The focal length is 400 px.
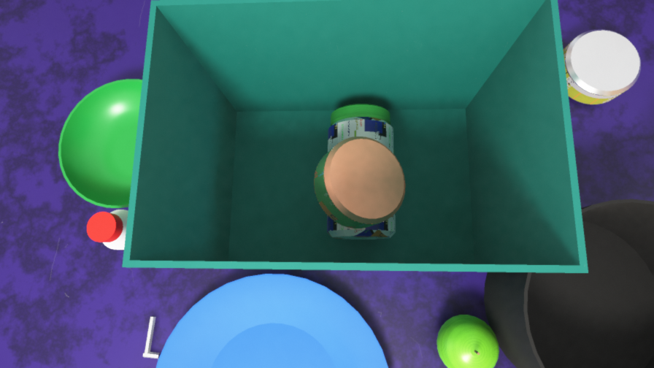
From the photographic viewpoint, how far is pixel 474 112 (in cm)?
46.0

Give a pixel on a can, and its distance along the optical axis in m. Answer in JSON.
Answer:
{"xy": [600, 66], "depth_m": 0.464}

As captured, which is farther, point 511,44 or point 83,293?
point 83,293

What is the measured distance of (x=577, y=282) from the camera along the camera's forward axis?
44.9 centimetres

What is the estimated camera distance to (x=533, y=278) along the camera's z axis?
17.82 inches

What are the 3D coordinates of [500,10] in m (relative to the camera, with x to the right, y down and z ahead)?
(0.133, -0.133, 0.304)

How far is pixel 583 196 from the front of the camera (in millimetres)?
471

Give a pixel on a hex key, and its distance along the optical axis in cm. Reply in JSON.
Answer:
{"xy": [149, 341], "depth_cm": 46.4}

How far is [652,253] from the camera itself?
43.0cm

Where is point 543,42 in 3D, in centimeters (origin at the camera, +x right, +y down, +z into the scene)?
(16.1, -10.5, 29.5)

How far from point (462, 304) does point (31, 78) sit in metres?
0.636

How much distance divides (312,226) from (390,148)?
13.4 centimetres

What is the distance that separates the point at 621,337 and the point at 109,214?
55.9cm

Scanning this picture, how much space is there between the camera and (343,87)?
44.2cm

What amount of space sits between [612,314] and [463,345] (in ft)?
0.614

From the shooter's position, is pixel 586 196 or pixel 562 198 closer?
pixel 562 198

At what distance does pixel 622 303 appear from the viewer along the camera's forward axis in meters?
0.442

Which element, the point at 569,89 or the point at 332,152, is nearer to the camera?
the point at 332,152

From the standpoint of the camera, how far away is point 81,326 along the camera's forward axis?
47.7cm
